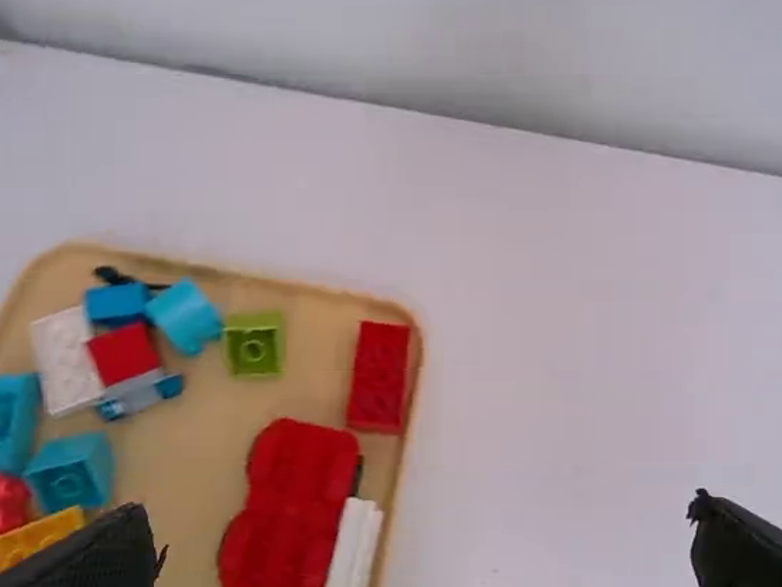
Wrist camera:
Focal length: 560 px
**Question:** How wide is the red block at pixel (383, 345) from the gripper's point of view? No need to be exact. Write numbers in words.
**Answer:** Three centimetres.

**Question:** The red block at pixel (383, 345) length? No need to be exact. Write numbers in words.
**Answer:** Seven centimetres.

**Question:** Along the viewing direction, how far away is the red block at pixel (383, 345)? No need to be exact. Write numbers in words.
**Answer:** Thirty-four centimetres.

